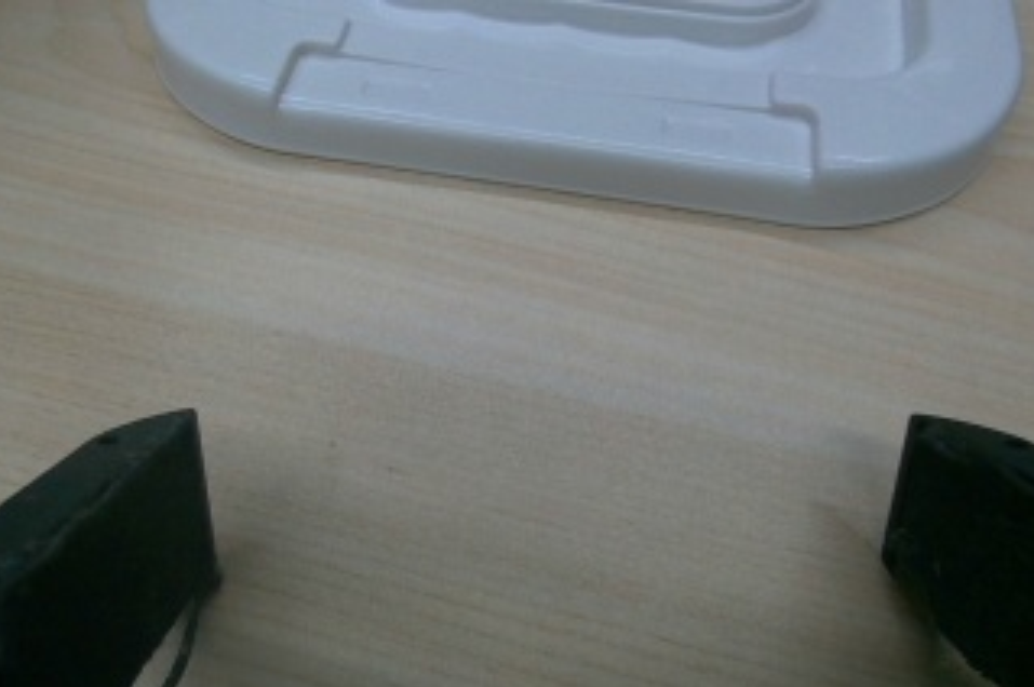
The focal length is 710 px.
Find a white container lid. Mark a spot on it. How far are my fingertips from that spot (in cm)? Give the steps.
Where the fingertips would meet: pixel (540, 429), depth ~ 11.2 cm
White container lid: pixel (799, 111), depth ~ 12.3 cm
Ahead = object depth - fingertip depth = 12.3 - 11.2 = 1.1 cm
Right of the fingertips ~ 4.6 cm
Down from the fingertips ~ -5.5 cm
Straight-line distance = sqrt(ahead**2 + right**2 + down**2) = sqrt(1.1**2 + 4.6**2 + (-5.5)**2) = 7.3 cm
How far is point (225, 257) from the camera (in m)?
0.121
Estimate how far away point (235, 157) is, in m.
0.132
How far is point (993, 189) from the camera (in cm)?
12.8
